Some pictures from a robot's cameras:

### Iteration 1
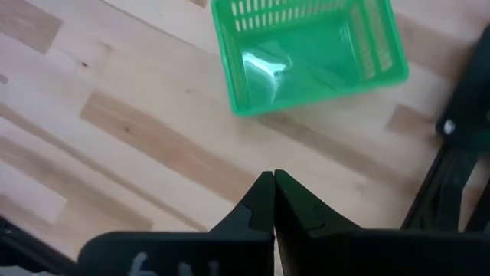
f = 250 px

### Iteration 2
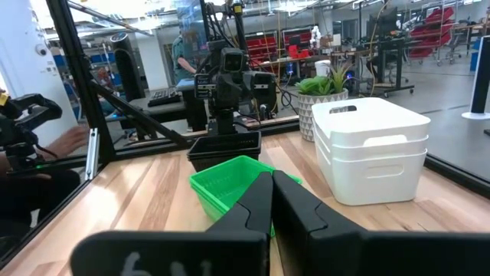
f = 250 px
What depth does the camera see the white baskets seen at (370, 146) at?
35.4 cm
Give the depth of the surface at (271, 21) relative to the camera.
379.6 cm
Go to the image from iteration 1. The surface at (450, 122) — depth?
23.0 cm
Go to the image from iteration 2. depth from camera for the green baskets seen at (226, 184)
45.4 cm
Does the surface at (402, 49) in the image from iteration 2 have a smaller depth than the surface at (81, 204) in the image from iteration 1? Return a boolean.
false
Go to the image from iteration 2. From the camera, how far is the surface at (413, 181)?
37.4 cm
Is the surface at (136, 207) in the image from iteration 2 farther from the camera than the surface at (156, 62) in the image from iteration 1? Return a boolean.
true
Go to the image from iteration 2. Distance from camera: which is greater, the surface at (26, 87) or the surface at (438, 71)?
the surface at (438, 71)
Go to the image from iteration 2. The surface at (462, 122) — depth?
288.3 cm
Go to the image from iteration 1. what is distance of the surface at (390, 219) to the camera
25.2 cm
